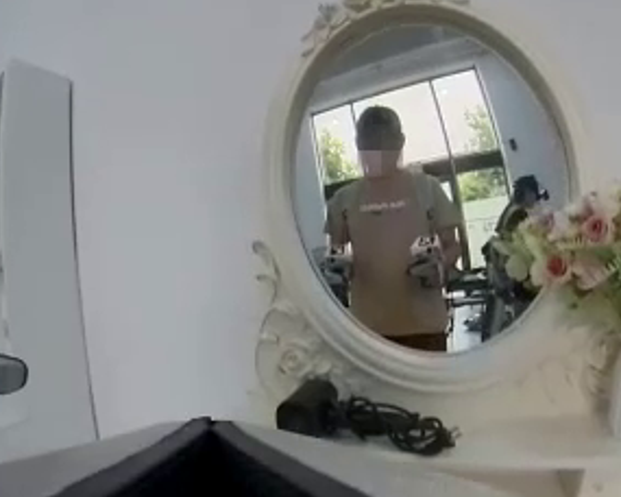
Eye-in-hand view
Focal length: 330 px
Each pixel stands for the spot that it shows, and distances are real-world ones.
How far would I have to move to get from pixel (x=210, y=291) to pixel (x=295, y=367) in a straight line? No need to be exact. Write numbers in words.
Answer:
ten inches
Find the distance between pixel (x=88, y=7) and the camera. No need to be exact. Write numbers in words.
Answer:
thirty-five inches
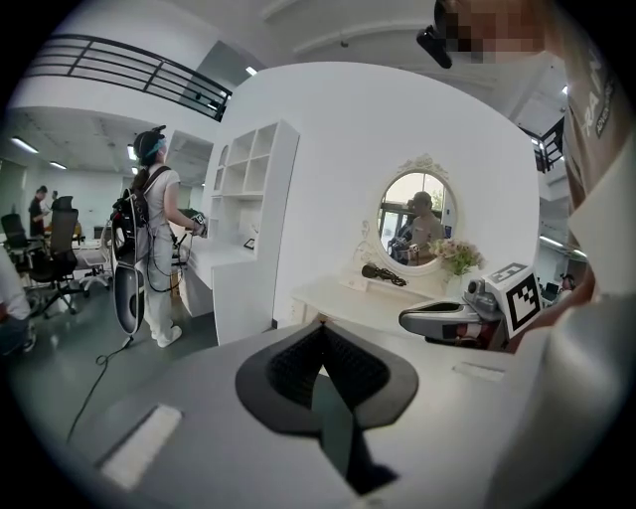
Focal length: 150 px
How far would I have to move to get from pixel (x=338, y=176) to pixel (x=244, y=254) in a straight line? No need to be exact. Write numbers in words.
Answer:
thirty-seven inches
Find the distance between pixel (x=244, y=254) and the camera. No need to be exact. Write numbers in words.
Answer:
forty-six inches
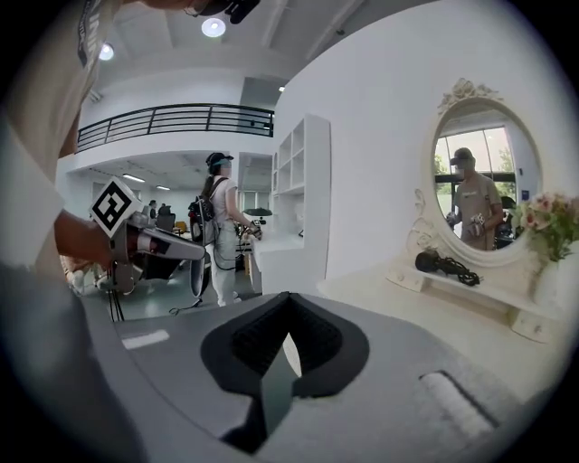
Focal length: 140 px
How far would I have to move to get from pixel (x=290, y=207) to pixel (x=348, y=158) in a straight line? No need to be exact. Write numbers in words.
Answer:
thirty-six inches
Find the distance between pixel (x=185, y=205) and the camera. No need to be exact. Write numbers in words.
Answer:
one hundred sixty inches
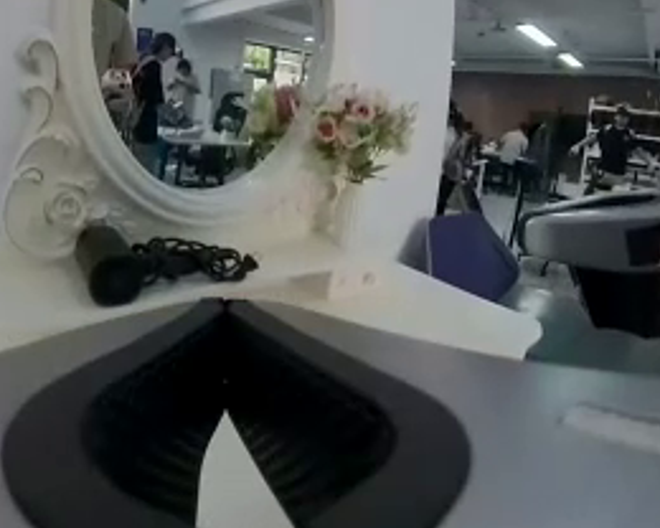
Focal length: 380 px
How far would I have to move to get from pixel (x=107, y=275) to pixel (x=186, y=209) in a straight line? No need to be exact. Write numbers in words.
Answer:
eight inches
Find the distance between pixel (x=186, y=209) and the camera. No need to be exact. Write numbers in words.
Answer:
twenty-three inches
